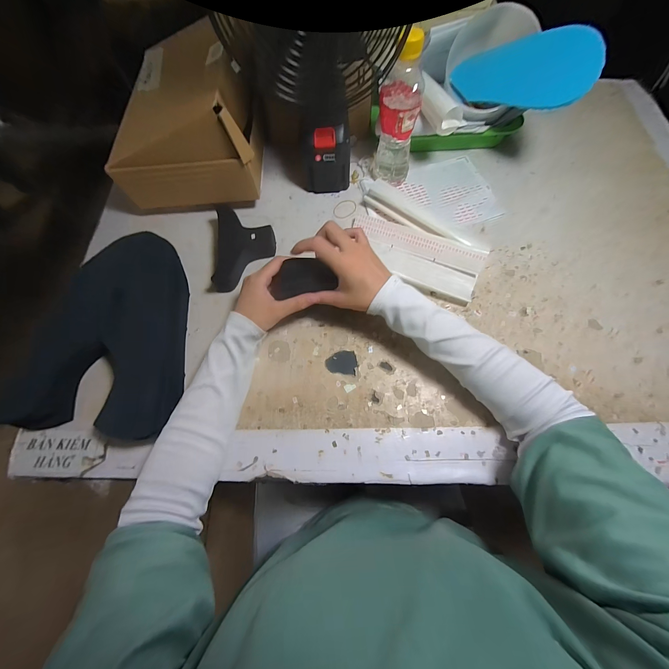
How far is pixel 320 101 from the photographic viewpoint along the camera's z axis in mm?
384

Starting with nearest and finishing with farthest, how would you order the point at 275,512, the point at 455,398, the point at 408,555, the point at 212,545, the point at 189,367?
the point at 408,555, the point at 455,398, the point at 189,367, the point at 275,512, the point at 212,545

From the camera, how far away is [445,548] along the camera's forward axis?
224 millimetres

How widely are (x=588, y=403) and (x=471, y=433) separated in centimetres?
15.2

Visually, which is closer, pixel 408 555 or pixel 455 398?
pixel 408 555

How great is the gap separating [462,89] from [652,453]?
58.3cm

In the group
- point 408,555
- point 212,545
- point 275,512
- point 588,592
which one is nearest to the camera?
point 588,592

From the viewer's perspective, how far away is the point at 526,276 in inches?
16.34

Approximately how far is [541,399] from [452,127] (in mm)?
399

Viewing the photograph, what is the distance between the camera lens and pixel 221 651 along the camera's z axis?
0.581 feet

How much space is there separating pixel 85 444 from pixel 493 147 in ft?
2.577

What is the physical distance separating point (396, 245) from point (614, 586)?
15.85 inches

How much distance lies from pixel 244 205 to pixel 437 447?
0.478 m

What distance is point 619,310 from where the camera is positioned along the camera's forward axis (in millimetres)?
384

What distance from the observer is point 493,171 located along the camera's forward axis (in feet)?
1.605

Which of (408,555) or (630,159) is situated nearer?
(408,555)

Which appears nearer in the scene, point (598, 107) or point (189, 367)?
point (189, 367)

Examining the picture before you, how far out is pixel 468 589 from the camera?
18.7 centimetres

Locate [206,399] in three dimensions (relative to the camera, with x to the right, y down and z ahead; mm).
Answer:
(-146, 75, 322)

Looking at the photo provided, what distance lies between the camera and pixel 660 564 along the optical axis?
0.542 feet

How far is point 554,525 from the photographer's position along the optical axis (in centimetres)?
21.8

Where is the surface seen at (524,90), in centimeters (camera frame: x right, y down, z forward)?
(27.2, -35.1, 40.5)

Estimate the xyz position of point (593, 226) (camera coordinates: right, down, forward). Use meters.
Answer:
(0.402, -0.168, 0.438)
